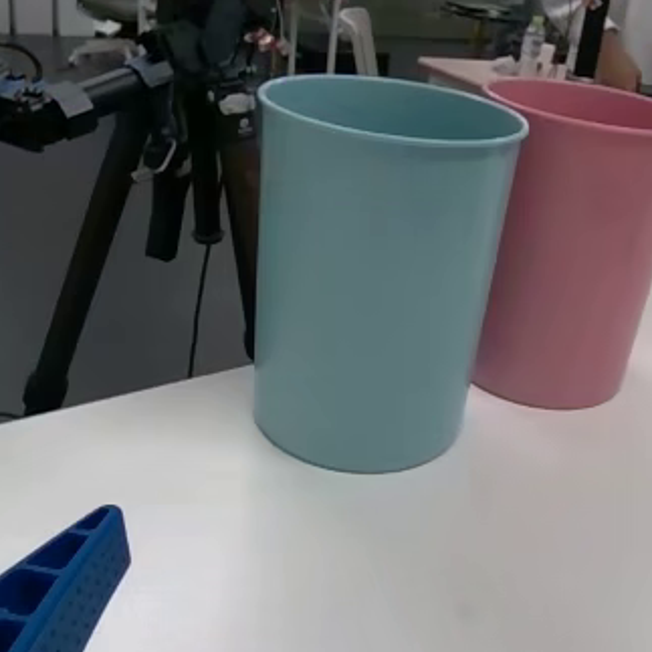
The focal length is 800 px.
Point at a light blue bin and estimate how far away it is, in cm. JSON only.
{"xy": [380, 239], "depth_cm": 40.0}
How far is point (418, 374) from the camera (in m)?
0.452
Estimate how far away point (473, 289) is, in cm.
44.8
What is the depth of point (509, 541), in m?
0.446
